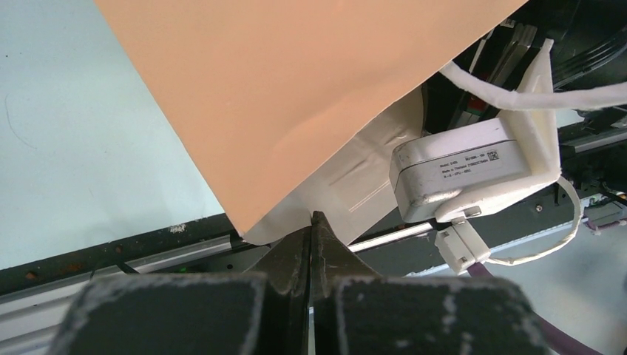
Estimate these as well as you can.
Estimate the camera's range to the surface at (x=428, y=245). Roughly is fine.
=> 43 centimeters.
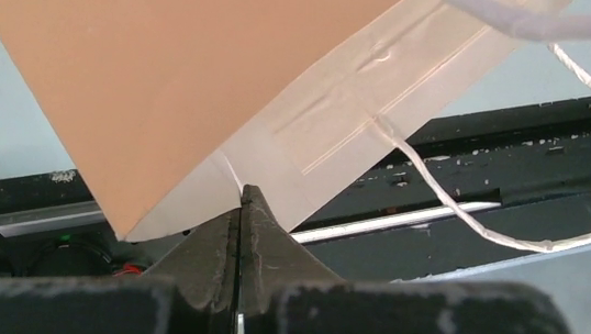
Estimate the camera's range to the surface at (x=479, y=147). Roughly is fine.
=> 43 centimeters.
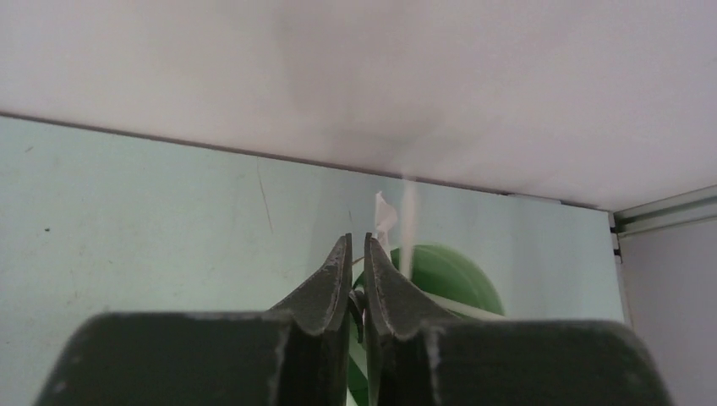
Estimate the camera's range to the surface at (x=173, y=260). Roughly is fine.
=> 31 centimeters.
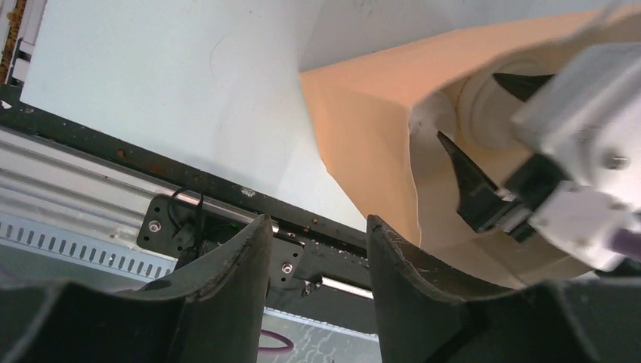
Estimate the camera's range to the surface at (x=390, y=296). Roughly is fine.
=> 10 centimeters.
